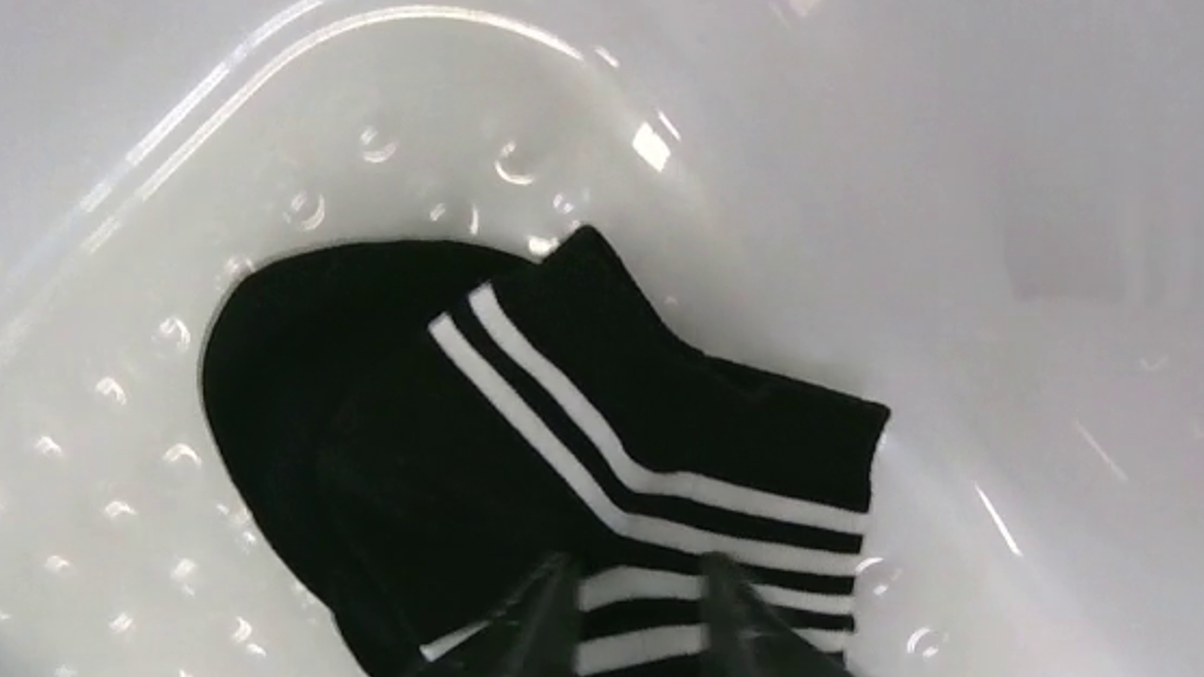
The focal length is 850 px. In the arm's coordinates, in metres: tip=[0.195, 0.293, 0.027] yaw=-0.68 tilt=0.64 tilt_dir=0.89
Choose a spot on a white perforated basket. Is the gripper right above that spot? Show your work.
White perforated basket: at (292, 57)
Where the gripper would land: (640, 564)
Gap right in the image ≈ -0.059 m
Gap up in the image ≈ 0.086 m
Image right, in the arm's axes = (cos(yaw), sin(yaw)) = (cos(-0.68), sin(-0.68)) = (0.778, -0.629)
Image up, in the arm's axes = (-sin(yaw), cos(yaw)) = (0.629, 0.778)
Move = gap right × image right + gap up × image up = -0.059 × (0.778, -0.629) + 0.086 × (0.629, 0.778) = (0.008, 0.104) m
New position = tip + move = (0.195, 0.293) + (0.008, 0.104) = (0.203, 0.397) m
Length of the move = √(0.008² + 0.104²) = 0.104 m
Lined up (within 0.02 m)? 0.104 ≥ 0.02, so no
